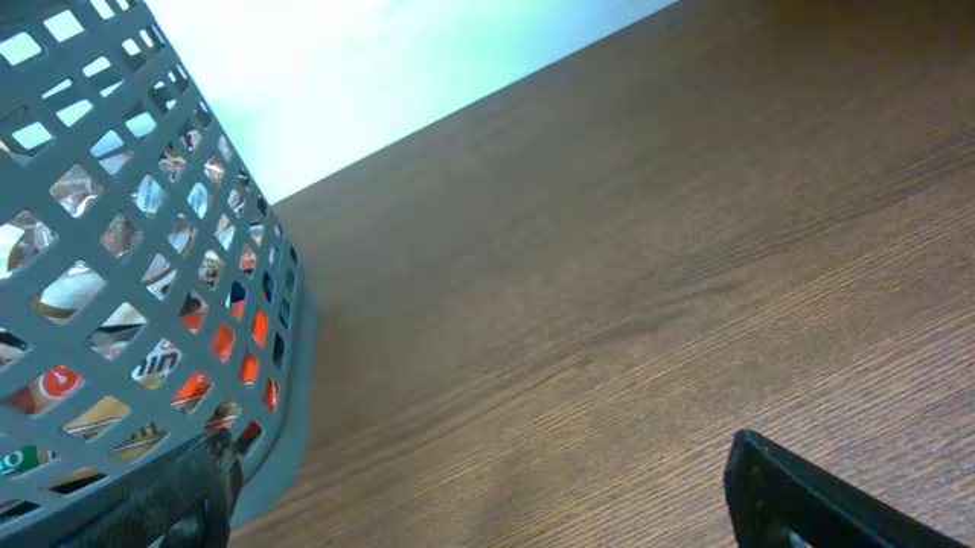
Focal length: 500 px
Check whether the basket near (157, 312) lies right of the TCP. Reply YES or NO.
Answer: NO
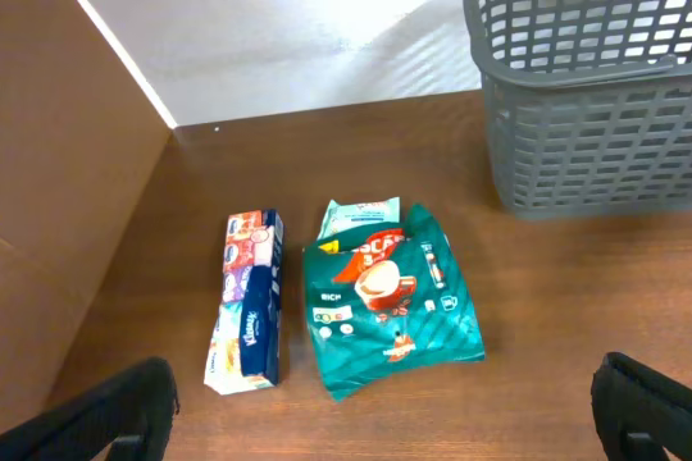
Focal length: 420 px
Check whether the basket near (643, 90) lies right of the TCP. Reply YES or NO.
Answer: YES
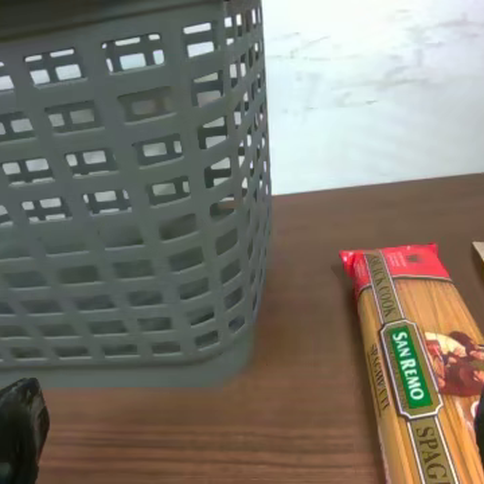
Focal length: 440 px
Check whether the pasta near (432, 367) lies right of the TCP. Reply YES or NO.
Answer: YES
